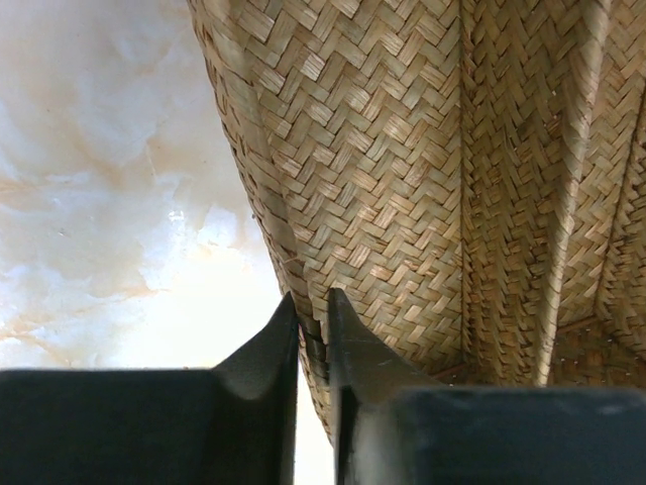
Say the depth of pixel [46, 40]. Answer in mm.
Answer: 122 mm
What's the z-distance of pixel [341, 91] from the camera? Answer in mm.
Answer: 151 mm
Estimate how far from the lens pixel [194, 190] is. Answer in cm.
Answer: 16 cm
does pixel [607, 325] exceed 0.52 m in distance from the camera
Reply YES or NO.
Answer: NO
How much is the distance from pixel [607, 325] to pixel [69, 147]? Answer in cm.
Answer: 27 cm
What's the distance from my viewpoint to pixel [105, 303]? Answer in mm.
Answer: 170 mm
